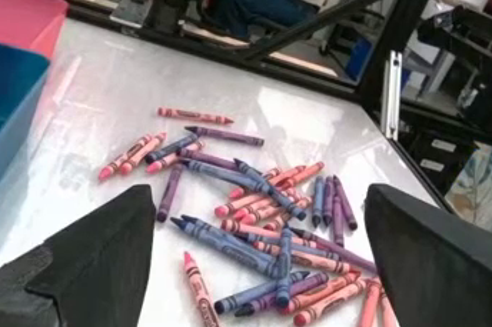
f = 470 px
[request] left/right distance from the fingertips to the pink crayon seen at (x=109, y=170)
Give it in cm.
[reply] 10.3 cm left
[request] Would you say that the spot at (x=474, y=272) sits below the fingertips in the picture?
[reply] yes
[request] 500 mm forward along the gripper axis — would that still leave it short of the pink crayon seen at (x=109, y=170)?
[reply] no
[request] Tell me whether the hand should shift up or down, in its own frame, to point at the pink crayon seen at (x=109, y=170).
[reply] down
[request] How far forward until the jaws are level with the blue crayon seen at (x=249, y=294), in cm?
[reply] 16.3 cm
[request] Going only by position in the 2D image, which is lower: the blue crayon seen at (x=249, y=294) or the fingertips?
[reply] the blue crayon seen at (x=249, y=294)
